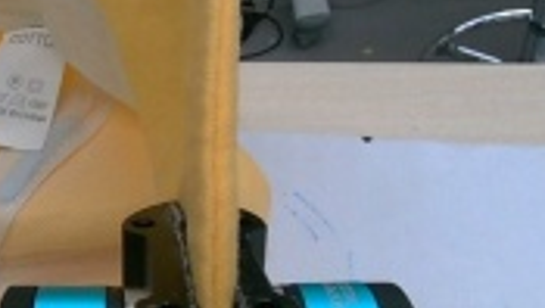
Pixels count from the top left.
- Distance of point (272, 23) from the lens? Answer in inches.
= 63.2
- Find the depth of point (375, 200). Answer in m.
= 0.208
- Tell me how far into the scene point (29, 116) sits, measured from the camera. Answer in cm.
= 16.3
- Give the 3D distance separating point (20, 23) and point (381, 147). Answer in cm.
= 11.8
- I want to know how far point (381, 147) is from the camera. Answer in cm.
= 22.8
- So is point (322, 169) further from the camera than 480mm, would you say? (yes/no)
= No.
